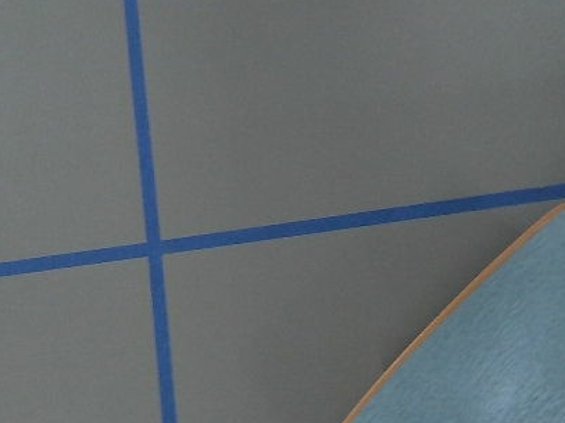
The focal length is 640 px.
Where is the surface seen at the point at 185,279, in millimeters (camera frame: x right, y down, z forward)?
(-68, 48, 448)

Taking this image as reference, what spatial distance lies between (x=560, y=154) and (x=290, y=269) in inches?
7.95

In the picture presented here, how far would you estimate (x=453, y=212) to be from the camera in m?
0.448

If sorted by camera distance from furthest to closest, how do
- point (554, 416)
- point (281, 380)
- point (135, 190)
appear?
point (135, 190) → point (281, 380) → point (554, 416)

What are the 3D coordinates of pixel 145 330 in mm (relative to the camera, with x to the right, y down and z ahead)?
(-96, 83, 442)

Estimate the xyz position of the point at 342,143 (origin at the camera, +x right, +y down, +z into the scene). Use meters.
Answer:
(0.042, -0.048, 0.460)

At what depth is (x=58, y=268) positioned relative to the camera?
45.2cm

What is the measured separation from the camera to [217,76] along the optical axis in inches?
18.63

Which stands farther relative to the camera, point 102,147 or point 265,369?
point 102,147

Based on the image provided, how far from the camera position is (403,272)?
441 millimetres

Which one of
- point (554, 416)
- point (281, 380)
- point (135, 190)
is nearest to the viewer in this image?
point (554, 416)

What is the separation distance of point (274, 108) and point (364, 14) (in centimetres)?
9.4

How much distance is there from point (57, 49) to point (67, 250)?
0.150m

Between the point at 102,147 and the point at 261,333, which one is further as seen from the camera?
the point at 102,147

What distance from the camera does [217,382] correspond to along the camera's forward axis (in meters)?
0.434

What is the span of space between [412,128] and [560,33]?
0.123 metres

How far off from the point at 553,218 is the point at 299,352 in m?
0.182

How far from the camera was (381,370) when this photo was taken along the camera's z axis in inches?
16.91

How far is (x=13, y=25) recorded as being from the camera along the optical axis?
487 millimetres

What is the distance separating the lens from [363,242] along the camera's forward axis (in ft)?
1.465

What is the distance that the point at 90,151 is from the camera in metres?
0.467

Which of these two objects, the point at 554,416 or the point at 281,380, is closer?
the point at 554,416

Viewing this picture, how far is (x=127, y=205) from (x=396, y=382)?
22.4cm
